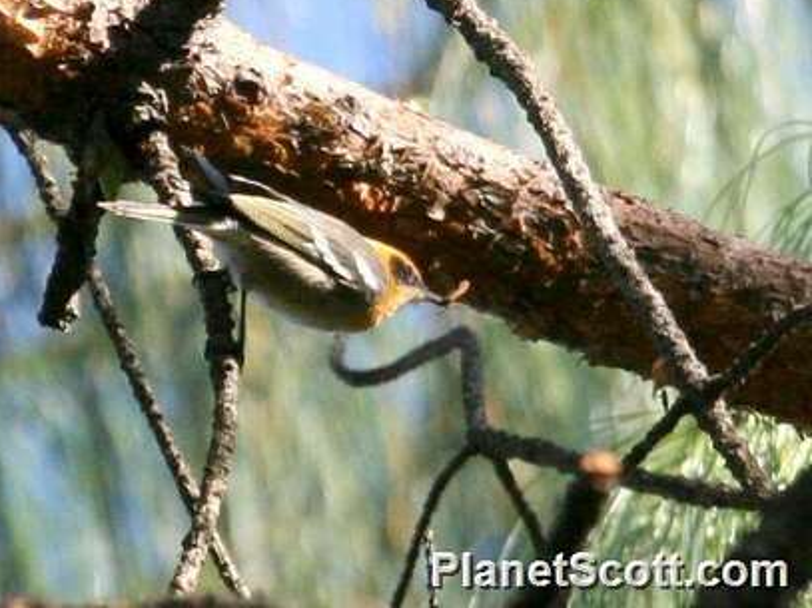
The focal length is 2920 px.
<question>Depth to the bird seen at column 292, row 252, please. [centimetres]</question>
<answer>~105 centimetres</answer>
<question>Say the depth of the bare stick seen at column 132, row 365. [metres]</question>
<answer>~0.82 metres</answer>
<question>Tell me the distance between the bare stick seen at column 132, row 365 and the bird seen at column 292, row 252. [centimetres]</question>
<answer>~23 centimetres</answer>
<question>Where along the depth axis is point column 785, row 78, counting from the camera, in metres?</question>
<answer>~1.15 metres</answer>
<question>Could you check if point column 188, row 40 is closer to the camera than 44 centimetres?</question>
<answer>no</answer>
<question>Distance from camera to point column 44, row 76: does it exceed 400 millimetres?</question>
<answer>yes</answer>
